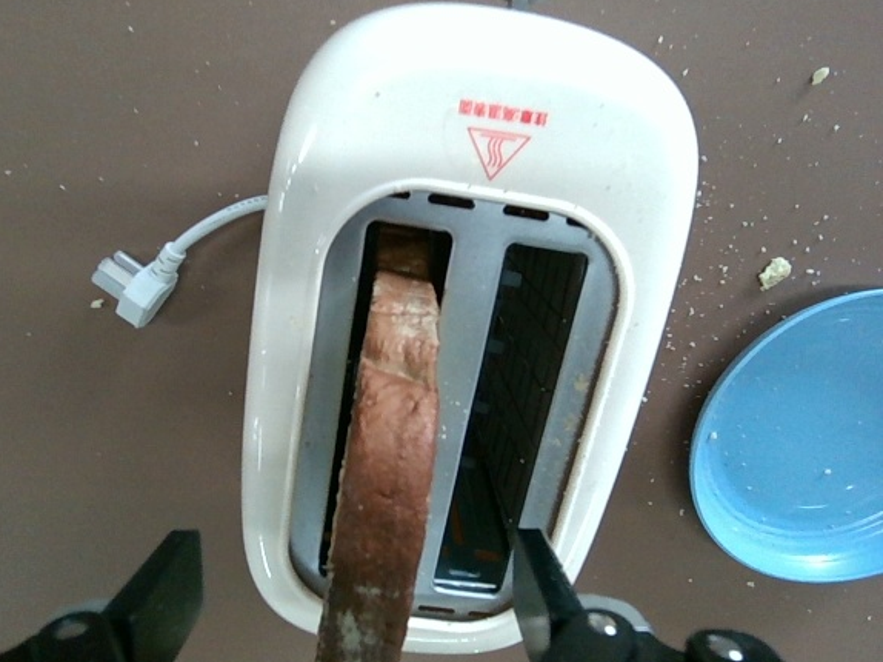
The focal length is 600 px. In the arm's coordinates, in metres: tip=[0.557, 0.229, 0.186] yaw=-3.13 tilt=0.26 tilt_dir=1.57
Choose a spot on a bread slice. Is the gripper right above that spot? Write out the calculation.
Bread slice: at (388, 470)
Where the gripper would land: (358, 547)
Gap right in the picture ~ 0.010 m
Gap up in the picture ~ 0.046 m
Picture right, in the arm's axes = (cos(yaw), sin(yaw)) = (cos(-3.13), sin(-3.13)) = (-1.000, -0.012)
Picture up, in the arm's axes = (-sin(yaw), cos(yaw)) = (0.012, -1.000)
Move = gap right * picture right + gap up * picture up = 0.010 * (-1.000, -0.012) + 0.046 * (0.012, -1.000) = (-0.009, -0.046) m
Goal = tip + move = (0.557, 0.229) + (-0.009, -0.046) = (0.548, 0.183) m
Length of the move = sqrt((-0.009)**2 + (-0.046)**2) = 0.047 m
Lined up (within 0.02 m)? 0.047 >= 0.02, so no
